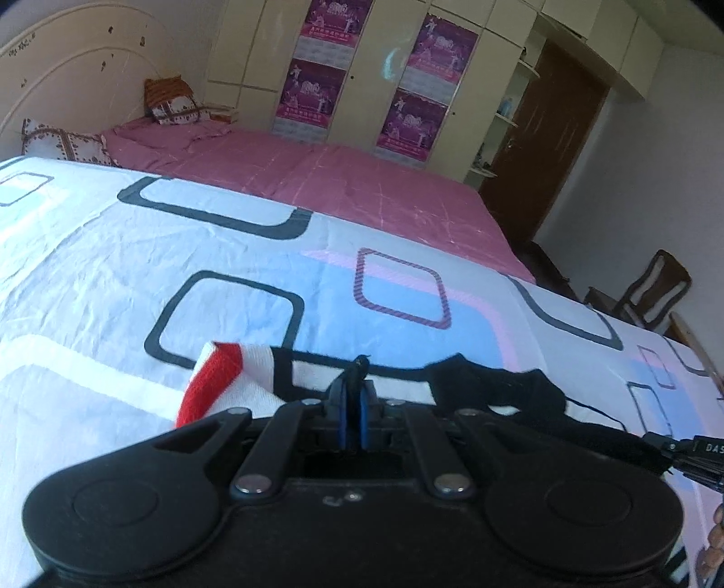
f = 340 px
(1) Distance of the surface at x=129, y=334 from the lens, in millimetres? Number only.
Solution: 203
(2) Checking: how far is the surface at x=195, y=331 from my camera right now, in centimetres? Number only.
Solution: 22.8
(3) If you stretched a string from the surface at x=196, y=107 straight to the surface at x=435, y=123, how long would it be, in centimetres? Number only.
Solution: 157.9
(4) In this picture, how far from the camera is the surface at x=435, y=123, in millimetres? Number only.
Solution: 2073
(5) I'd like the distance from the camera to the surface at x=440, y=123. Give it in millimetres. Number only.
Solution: 2069
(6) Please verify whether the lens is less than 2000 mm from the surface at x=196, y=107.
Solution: Yes.
